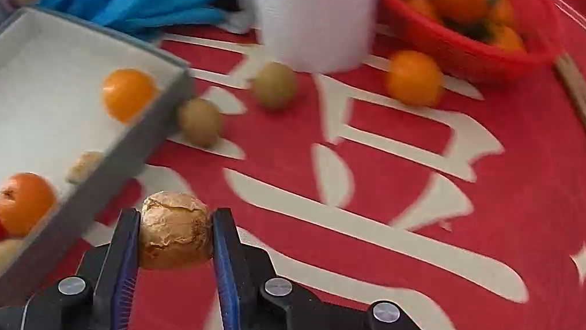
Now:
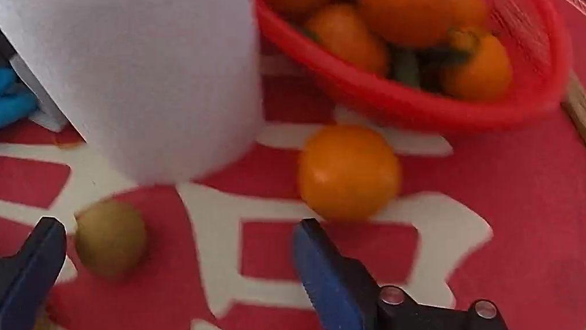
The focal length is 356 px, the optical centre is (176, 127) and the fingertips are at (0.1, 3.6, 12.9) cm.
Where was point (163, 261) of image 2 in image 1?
[301, 109]
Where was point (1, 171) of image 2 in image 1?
[190, 51]
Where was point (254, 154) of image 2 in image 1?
[361, 68]
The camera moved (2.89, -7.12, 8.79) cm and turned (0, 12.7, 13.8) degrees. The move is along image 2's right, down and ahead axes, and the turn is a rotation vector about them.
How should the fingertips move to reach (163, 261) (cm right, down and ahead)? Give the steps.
Same point in image 1: (301, 109)
Lens distortion: small
Without the rotation = (301, 109) rotated by (0, -12.7, -13.8) degrees = (211, 91)
Parallax in y = 91 - 261 = -170 px
Pixels from centre = 91 - 127 = -36 px
Depth = (focal length * move down - pixels from centre * move ahead) / parallax = (356 * (-7.12) - (-36) * 8.79) / (-170) = (-2534.72 - (-316.44)) / (-170) = -2218.28 / (-170) = 13.0 cm
Right of the camera ~ -0.5 cm
Down from the camera ~ 5.1 cm
From the fingertips = (right, down, depth) - fingertips = (-0.5, 5.1, 13.0) - (0.1, 3.6, 12.9) = (-0.6, 1.5, 0.1) cm
Would the fingertips close on that exact spot? maybe
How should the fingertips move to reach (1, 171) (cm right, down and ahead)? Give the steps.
Same point in image 1: (190, 51)
Lens distortion: large, but it mostly cancels out here
Without the rotation = (190, 51) rotated by (0, -12.7, -13.8) degrees = (92, 58)
Parallax in y = 58 - 171 = -113 px
Pixels from centre = 58 - 127 = -69 px
Depth = (focal length * move down - pixels from centre * move ahead) / parallax = (356 * (-7.12) - (-69) * 8.79) / (-113) = (-2534.72 - (-606.51)) / (-113) = -1928.21 / (-113) = 17.1 cm
Right of the camera ~ -9.3 cm
Down from the camera ~ 2.3 cm
From the fingertips = (right, down, depth) - fingertips = (-9.3, 2.3, 17.1) - (0.1, 3.6, 12.9) = (-9.4, -1.3, 4.2) cm
Would the fingertips close on that exact spot? no
